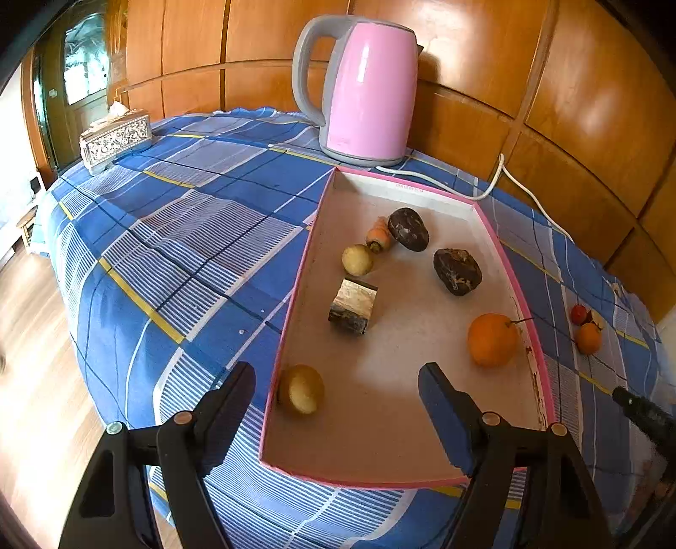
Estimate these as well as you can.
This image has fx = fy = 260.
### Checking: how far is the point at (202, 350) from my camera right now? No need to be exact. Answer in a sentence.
It's roughly 0.15 m from the lens.

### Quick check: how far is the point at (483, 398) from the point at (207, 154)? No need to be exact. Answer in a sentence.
That's roughly 0.49 m.

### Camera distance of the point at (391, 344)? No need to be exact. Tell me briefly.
Looks like 0.17 m.

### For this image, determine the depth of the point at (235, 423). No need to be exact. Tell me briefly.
Close to 0.08 m.

